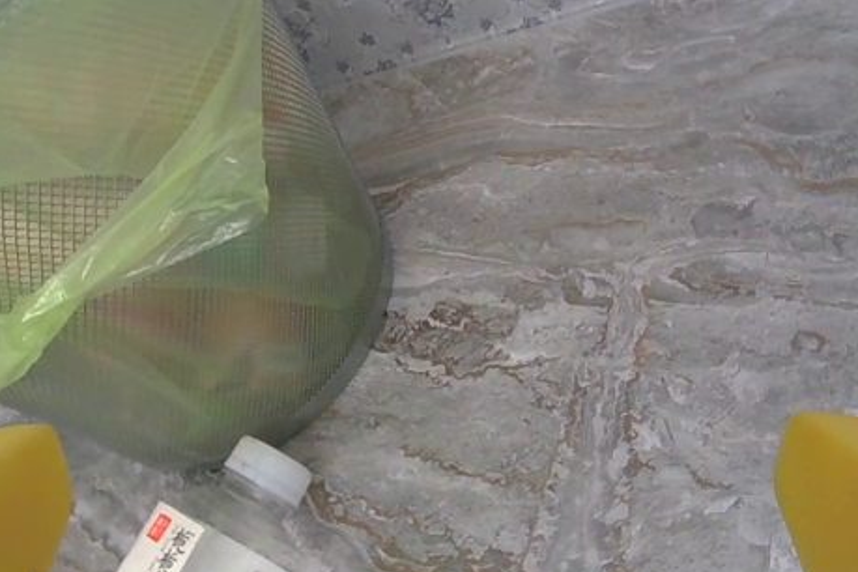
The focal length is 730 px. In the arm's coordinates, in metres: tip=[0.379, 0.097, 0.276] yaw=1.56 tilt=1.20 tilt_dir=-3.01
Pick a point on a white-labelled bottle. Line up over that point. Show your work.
White-labelled bottle: pixel (195, 571)
Where the gripper would land: below the image
Offset right in the image: about -0.178 m
Offset up in the image: about 0.049 m
Image right, in the arm's axes = (cos(yaw), sin(yaw)) = (cos(1.56), sin(1.56)) = (0.011, 1.000)
Image up, in the arm's axes = (-sin(yaw), cos(yaw)) = (-1.000, 0.011)
Move = offset right * image right + offset up * image up = -0.178 * (0.011, 1.000) + 0.049 * (-1.000, 0.011) = (-0.051, -0.177) m
Target = tip + move = (0.379, 0.097) + (-0.051, -0.177) = (0.328, -0.080) m
Length of the move = sqrt((-0.051)^2 + (-0.177)^2) = 0.184 m
Already lined up (within 0.02 m)? 0.184 >= 0.02, so no
